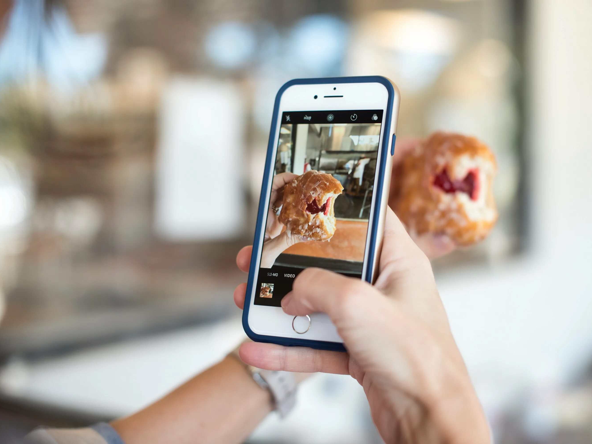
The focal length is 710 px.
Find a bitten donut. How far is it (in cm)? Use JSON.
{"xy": [448, 188], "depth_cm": 46.3}
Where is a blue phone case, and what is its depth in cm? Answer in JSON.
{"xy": [266, 191], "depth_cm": 40.6}
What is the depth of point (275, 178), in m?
0.41
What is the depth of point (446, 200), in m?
0.46
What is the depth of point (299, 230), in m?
0.39
